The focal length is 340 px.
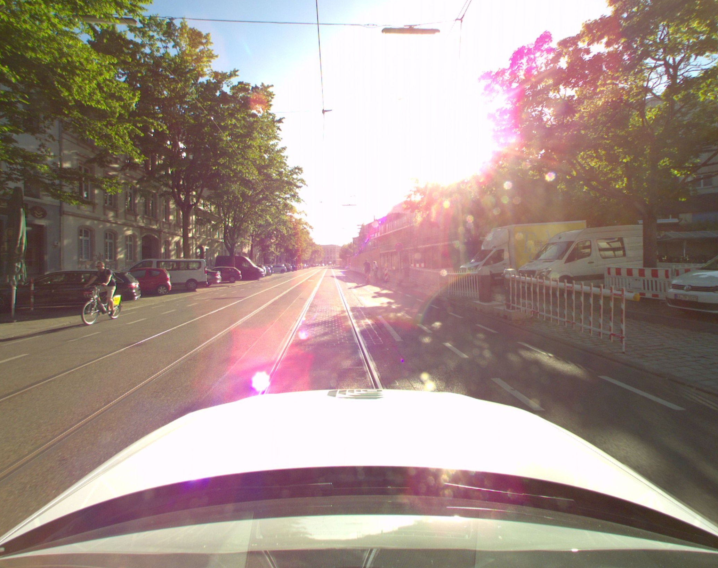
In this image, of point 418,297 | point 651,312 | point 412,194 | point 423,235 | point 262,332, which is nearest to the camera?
point 262,332

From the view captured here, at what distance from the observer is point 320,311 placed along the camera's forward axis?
35.6ft

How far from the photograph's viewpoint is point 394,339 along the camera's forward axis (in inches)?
275

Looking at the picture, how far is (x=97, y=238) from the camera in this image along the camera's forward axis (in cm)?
2050

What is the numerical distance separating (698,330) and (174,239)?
3414 cm

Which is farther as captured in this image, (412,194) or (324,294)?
(412,194)

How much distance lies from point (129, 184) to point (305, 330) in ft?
35.9

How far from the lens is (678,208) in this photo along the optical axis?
1523 inches

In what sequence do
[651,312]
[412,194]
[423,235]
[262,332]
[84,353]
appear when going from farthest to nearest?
[423,235] > [412,194] > [651,312] > [262,332] > [84,353]

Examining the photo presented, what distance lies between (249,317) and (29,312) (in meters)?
7.71

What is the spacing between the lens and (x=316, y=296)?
1571 cm

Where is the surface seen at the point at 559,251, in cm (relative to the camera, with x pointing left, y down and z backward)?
(-877, -144, -1496)

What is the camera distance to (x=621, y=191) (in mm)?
12982

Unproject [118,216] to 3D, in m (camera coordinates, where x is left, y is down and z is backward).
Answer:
(16.58, -4.58, -22.52)

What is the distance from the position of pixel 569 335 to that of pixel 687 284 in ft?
10.8

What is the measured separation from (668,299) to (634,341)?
9.96 feet

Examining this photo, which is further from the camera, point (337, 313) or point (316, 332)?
point (337, 313)

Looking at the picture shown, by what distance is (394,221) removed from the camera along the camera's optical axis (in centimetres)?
5363

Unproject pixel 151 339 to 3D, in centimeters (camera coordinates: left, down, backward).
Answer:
(435, 114, -702)

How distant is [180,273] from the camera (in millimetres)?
20498

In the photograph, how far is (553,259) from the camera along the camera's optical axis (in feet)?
43.5

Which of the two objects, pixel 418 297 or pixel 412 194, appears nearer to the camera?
pixel 418 297

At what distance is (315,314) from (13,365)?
6.54 meters
